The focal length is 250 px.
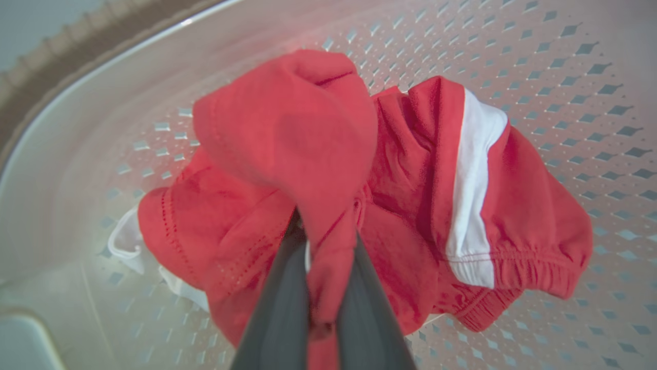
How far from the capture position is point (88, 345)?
0.295 ft

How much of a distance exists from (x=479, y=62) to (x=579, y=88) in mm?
57

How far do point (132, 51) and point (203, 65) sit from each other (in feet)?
0.079

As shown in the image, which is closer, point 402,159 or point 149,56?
point 149,56

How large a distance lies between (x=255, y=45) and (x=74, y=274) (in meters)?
0.115

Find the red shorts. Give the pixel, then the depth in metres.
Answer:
(513, 205), 0.124 metres

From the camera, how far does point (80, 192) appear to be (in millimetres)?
94

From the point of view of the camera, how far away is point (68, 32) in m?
0.064

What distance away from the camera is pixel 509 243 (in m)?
0.113

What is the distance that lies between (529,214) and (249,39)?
147 mm

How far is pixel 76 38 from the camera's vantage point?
6.7cm

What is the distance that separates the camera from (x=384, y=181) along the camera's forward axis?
168mm

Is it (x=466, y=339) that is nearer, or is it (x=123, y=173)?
(x=123, y=173)

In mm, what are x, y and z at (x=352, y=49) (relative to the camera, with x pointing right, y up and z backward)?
(12, 67, -130)

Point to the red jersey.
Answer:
(288, 124)

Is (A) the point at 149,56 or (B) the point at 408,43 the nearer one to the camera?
(A) the point at 149,56

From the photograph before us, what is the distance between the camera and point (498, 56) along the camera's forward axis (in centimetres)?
15.3

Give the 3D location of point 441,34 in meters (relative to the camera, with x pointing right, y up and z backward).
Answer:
(0.064, 0.081, -0.140)

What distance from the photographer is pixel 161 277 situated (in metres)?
0.134
